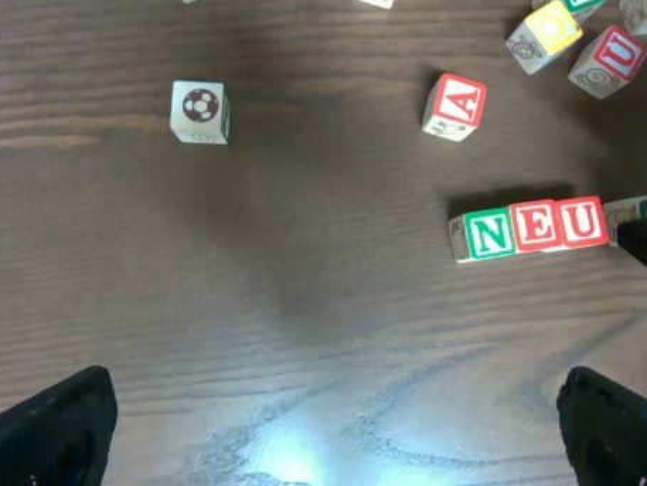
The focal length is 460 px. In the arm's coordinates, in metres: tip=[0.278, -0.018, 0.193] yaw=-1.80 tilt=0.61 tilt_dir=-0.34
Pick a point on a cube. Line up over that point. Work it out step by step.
Cube: pixel (198, 118)
Spot straight below the gripper: (304, 332)
Error right in the picture ≈ -0.066 m
Error up in the picture ≈ 0.127 m
Picture right, in the arm's axes = (cos(yaw), sin(yaw)) = (cos(-1.80), sin(-1.80)) = (-0.227, -0.974)
Picture up, in the arm's axes = (-sin(yaw), cos(yaw)) = (0.974, -0.227)
Move = error right * picture right + error up * picture up = -0.066 * (-0.227, -0.974) + 0.127 * (0.974, -0.227) = (0.139, 0.035) m
Goal = tip + move = (0.278, -0.018) + (0.139, 0.035) = (0.417, 0.017) m
Distance to move = sqrt(0.139^2 + 0.035^2) = 0.143 m
Lined up before moving (within 0.02 m)? 0.143 >= 0.02, so no
